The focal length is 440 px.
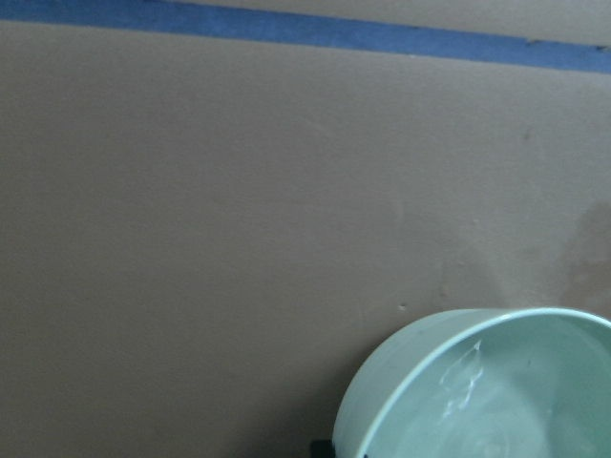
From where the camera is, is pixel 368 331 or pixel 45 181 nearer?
pixel 45 181

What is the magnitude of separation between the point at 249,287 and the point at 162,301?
29 mm

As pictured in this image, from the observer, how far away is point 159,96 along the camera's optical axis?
0.138m

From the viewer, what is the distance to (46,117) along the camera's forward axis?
13.3 cm

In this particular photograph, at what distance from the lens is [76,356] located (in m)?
0.144

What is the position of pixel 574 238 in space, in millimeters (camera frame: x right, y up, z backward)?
(107, -3, -176)

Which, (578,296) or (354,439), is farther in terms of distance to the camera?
(578,296)

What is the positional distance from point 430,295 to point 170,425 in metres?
0.103

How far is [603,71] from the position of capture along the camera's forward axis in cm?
16.8

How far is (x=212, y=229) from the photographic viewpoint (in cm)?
14.7

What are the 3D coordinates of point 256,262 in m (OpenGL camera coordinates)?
(-0.017, -0.011, -0.151)

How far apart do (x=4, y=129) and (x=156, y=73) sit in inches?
1.86

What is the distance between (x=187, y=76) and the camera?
0.139 meters

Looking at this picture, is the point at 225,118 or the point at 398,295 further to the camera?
the point at 398,295

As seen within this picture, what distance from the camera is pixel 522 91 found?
16.3 centimetres

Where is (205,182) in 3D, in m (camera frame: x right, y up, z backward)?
(-0.033, 0.016, -0.144)

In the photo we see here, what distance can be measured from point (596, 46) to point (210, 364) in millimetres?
184

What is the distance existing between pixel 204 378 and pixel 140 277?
0.136 ft

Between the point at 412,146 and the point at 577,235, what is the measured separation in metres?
0.079

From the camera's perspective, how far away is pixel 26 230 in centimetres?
13.6

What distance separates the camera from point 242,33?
0.140m
